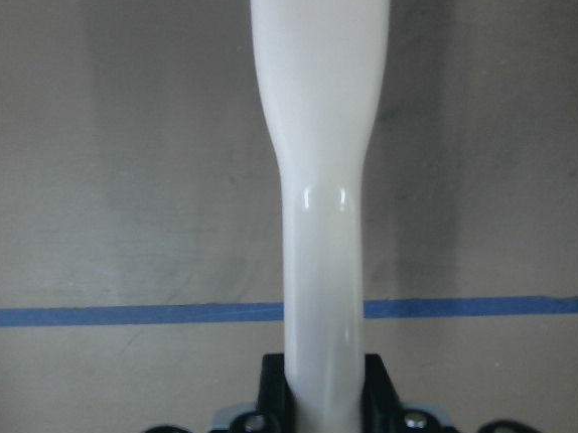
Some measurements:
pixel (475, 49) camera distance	20.8 cm
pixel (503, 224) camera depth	22.6 cm
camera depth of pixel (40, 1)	20.4 cm
